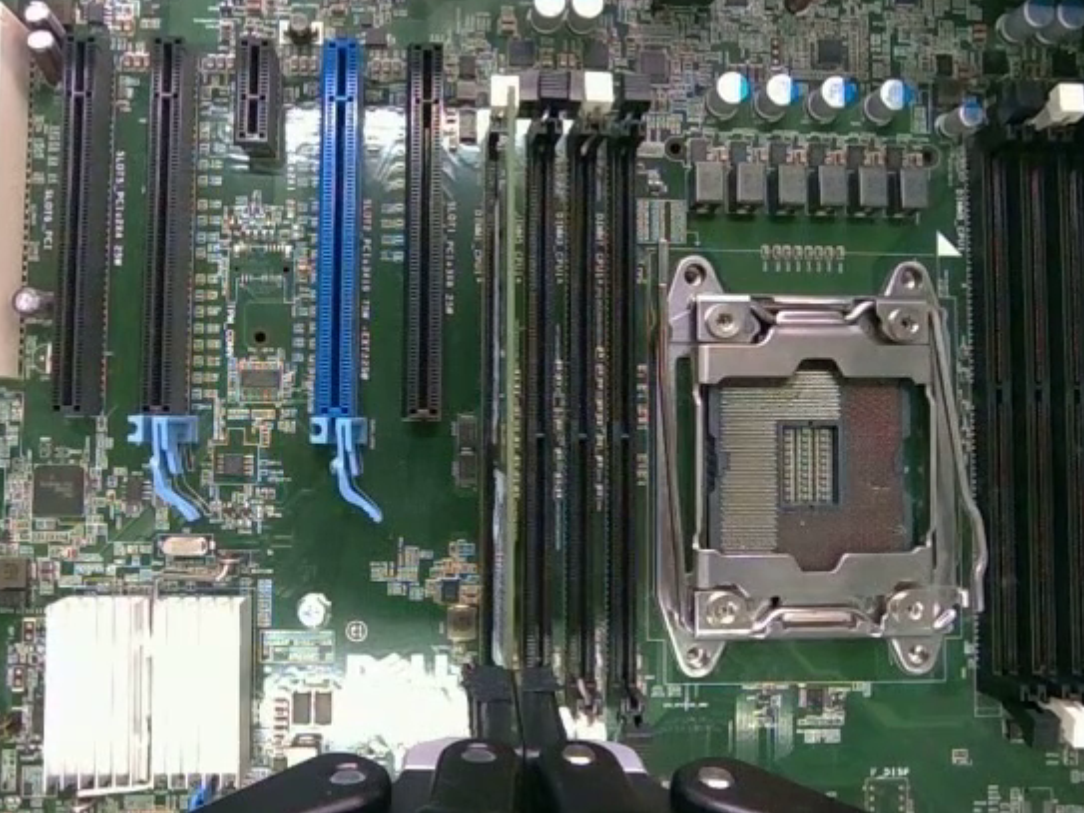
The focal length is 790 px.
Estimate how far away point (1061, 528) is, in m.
0.197
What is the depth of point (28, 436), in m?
0.190
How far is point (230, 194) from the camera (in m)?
0.196
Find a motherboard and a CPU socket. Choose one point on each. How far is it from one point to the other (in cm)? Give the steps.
Motherboard: pixel (370, 304), depth ≈ 19.5 cm
CPU socket: pixel (819, 518), depth ≈ 19.5 cm
Gap in the image plane ≈ 12.4 cm
Depth gap = 19.5 - 19.5 = 0.0 cm
Straight-line distance = sqrt(gap in the image plane^2 + depth gap^2) = sqrt(12.4^2 + 0.0^2) = 12.4 cm
